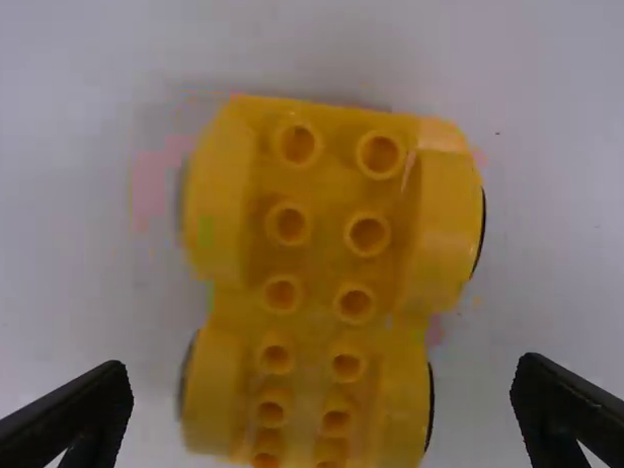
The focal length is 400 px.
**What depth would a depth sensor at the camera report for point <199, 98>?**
Roughly 9.4 cm.

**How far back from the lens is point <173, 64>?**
It's roughly 9.2 cm from the lens.

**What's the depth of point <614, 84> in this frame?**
8.7 cm from the camera.

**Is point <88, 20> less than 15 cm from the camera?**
yes

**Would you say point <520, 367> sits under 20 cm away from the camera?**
yes

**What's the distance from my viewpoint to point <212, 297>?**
I'd estimate 8.7 cm.

